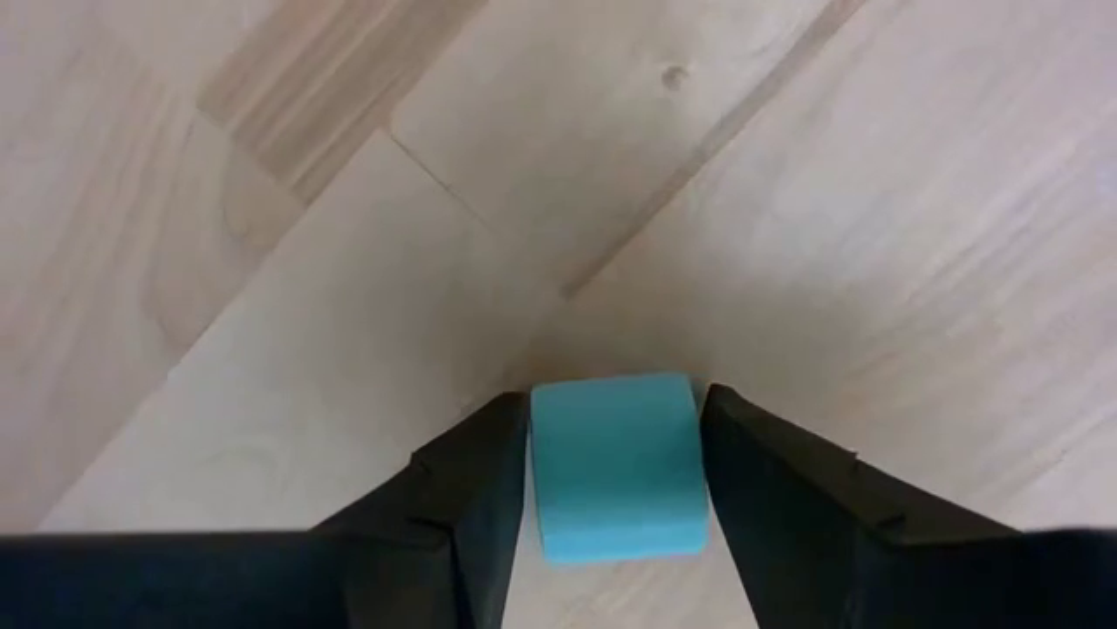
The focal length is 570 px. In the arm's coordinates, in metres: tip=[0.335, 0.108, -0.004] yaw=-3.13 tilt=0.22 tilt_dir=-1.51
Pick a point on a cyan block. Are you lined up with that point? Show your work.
Cyan block: at (622, 505)
Spot straight below the gripper: (617, 414)
Error right in the image ≈ -0.001 m
Error up in the image ≈ -0.011 m
Image right, in the arm's axes = (cos(yaw), sin(yaw)) = (cos(-3.13), sin(-3.13)) = (-1.000, -0.012)
Image up, in the arm's axes = (-sin(yaw), cos(yaw)) = (0.012, -1.000)
Move = error right × image right + error up × image up = -0.001 × (-1.000, -0.012) + (-0.011) × (0.012, -1.000) = (0.001, 0.011) m
Target = tip + move = (0.335, 0.108) + (0.001, 0.011) = (0.336, 0.119) m
Length of the move = √(0.001² + 0.011²) = 0.011 m
Lined up (within 0.02 m)? 0.011 < 0.02, so yes
